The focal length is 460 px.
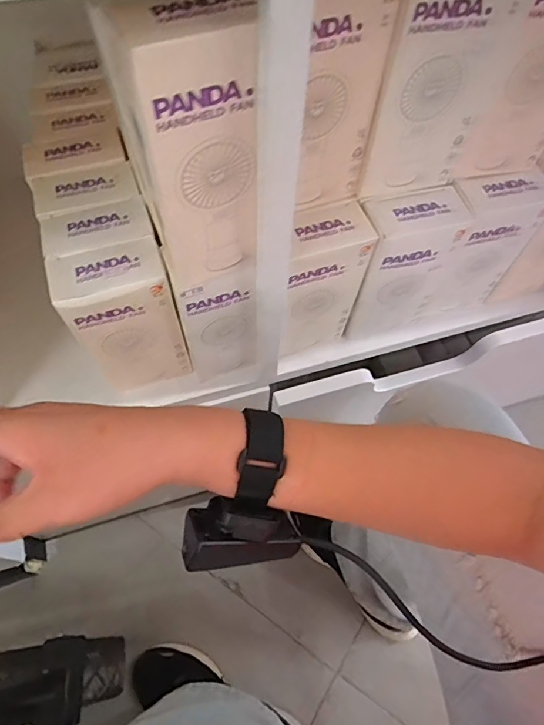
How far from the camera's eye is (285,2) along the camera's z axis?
0.202 metres

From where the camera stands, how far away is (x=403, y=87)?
339mm

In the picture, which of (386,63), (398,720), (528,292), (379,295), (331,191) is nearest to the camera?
(386,63)

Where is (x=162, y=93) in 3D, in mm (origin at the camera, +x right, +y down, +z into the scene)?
(-56, -136, 234)

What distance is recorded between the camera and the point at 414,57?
1.052 feet

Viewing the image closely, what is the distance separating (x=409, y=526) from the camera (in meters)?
0.292

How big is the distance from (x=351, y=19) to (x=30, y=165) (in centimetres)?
30.6

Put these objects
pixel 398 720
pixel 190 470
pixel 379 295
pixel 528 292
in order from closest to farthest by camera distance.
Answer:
1. pixel 190 470
2. pixel 379 295
3. pixel 528 292
4. pixel 398 720

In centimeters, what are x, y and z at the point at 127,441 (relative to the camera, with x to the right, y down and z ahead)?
(-7.9, 4.3, 25.4)

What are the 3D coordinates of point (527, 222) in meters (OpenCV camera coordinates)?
(0.251, -0.138, 0.454)

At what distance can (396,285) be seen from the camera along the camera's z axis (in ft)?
1.548

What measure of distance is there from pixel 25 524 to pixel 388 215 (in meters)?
0.368

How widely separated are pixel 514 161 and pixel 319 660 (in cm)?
77.6

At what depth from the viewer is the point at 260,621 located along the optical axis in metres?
0.777

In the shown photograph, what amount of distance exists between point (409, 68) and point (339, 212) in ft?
0.414

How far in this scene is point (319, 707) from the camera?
73.8cm

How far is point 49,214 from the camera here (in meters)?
0.401

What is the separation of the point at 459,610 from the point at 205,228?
0.361 m

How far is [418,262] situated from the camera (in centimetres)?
44.6

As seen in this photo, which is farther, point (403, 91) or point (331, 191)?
point (331, 191)

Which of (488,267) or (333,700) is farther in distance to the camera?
(333,700)

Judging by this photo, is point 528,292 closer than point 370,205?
No

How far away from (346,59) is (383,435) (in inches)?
9.91
